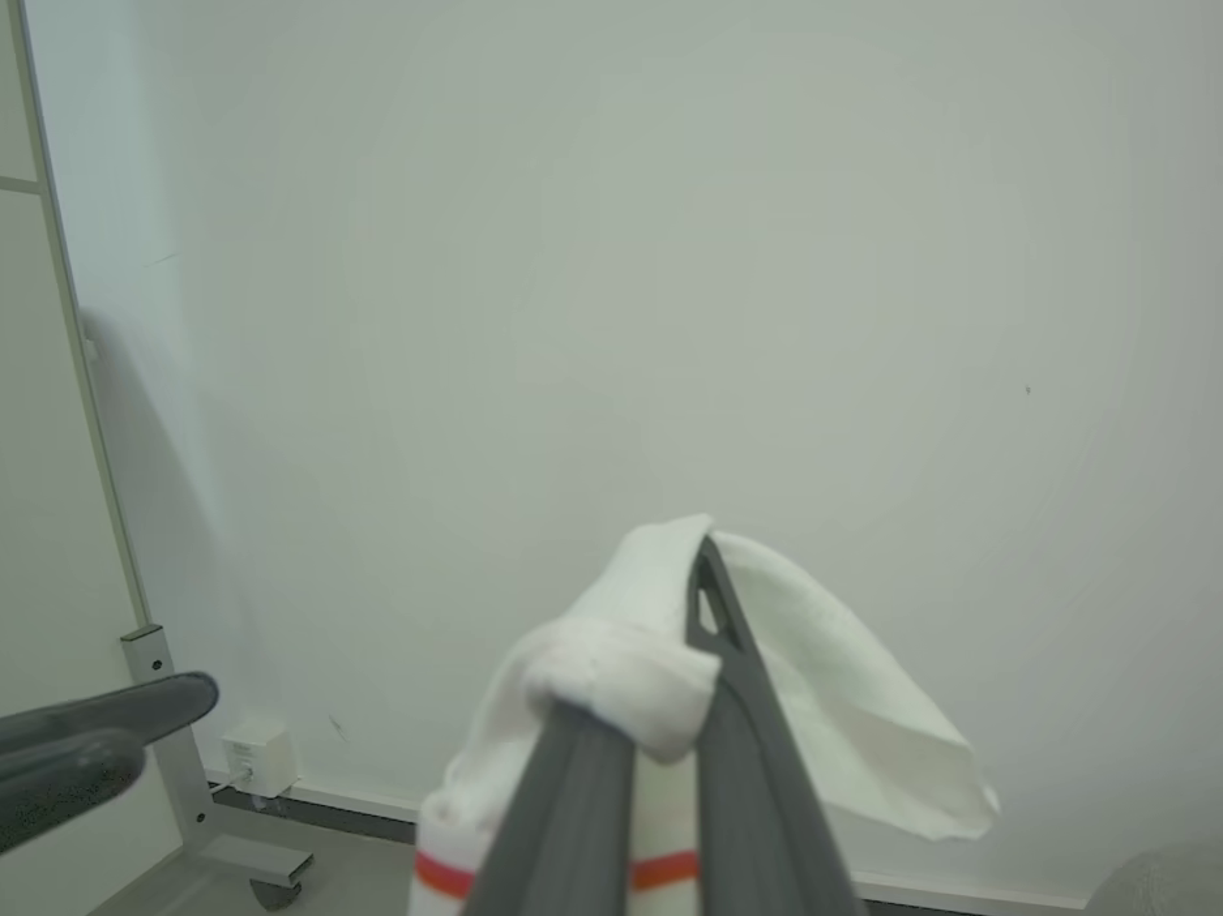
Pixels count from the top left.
pixel of the wall socket = x=256, y=756
